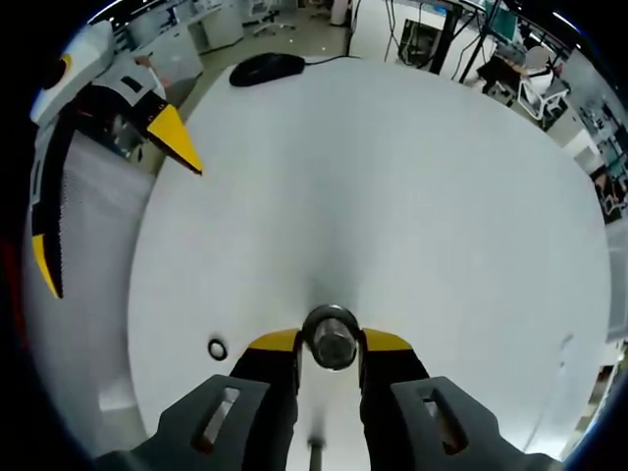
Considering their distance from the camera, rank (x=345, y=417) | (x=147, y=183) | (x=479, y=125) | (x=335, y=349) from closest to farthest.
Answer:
(x=335, y=349), (x=345, y=417), (x=147, y=183), (x=479, y=125)

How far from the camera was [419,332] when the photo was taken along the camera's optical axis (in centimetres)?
13.7

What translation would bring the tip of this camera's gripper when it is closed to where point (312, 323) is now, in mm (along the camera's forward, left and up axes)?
(1, 10, 8)

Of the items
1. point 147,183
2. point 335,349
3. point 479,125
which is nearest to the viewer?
point 335,349

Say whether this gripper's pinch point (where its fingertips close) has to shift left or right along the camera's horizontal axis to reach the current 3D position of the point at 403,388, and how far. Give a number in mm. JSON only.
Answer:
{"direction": "right", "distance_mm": 23}

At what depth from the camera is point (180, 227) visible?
0.167 meters

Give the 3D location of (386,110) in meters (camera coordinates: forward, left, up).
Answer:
(0.202, -0.074, 0.151)

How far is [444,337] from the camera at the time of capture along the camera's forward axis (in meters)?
0.135

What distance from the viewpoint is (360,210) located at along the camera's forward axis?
0.166 metres

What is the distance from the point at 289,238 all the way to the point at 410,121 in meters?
0.190

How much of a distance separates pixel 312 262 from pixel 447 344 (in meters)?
0.133

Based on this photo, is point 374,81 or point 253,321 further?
point 374,81

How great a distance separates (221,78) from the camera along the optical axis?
244 millimetres

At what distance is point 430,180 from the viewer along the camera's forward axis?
0.174 metres

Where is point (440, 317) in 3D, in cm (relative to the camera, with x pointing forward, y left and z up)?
(14.0, -9.4, -6.3)

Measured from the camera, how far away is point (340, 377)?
13.0cm

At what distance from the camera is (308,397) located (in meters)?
0.125

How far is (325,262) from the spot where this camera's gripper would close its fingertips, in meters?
0.054

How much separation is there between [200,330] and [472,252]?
0.247m

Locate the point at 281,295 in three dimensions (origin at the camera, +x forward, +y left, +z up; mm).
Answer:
(148, 31, -42)

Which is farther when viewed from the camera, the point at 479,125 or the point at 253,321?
the point at 479,125

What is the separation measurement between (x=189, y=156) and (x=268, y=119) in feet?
0.451

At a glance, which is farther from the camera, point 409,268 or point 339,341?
point 409,268

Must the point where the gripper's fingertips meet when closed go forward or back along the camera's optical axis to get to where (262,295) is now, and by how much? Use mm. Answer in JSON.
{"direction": "forward", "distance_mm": 23}

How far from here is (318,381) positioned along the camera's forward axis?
129mm

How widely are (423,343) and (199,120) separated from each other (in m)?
0.354

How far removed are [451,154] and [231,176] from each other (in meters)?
0.233
